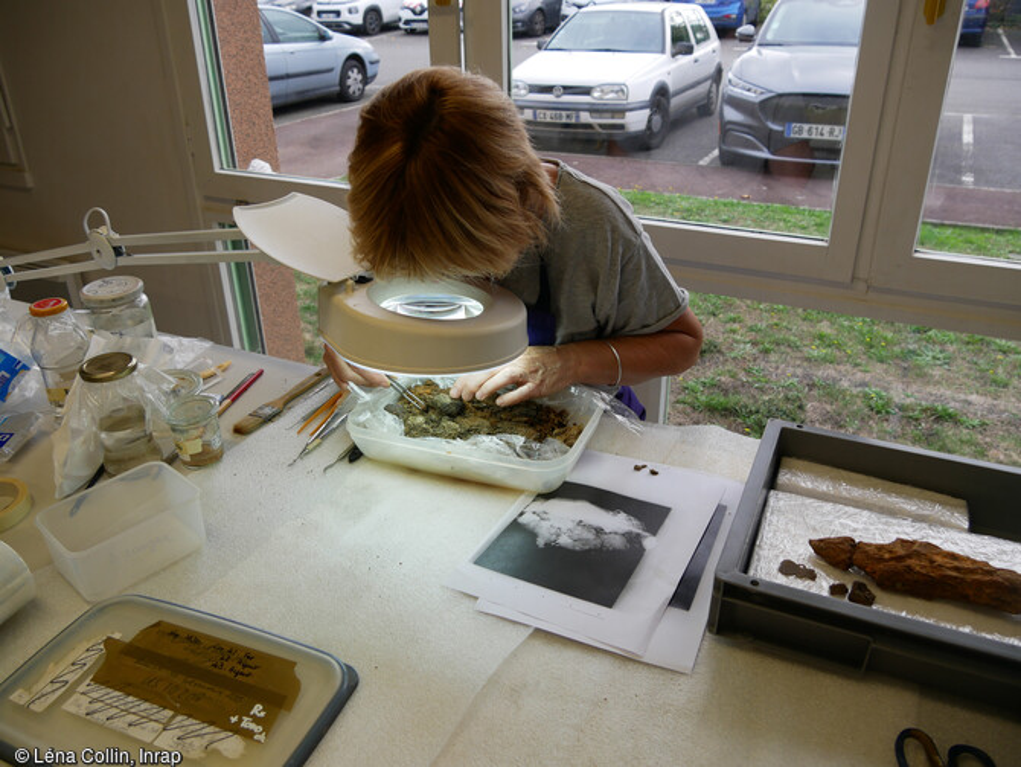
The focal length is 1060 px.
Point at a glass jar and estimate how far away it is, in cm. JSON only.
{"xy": [119, 410], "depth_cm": 129.2}
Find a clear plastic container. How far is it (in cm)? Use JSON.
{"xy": [470, 453], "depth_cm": 124.6}
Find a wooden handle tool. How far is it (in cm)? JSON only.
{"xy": [278, 404], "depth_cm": 143.2}
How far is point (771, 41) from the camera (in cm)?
164.2
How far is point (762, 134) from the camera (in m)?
1.70
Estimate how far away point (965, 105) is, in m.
1.51
